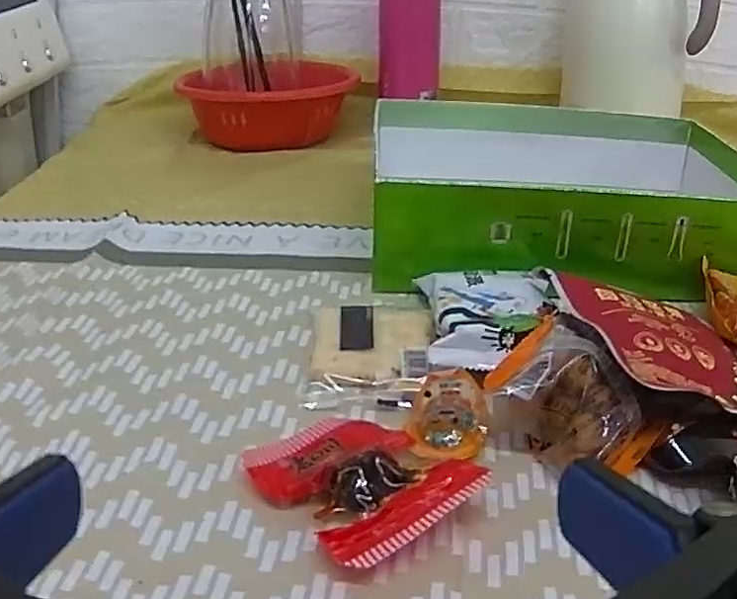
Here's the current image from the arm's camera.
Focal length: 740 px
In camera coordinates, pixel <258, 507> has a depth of 28.2 cm.
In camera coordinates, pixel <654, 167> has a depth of 60.7 cm.
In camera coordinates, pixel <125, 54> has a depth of 81.1 cm.
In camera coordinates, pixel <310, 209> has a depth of 55.4 cm.
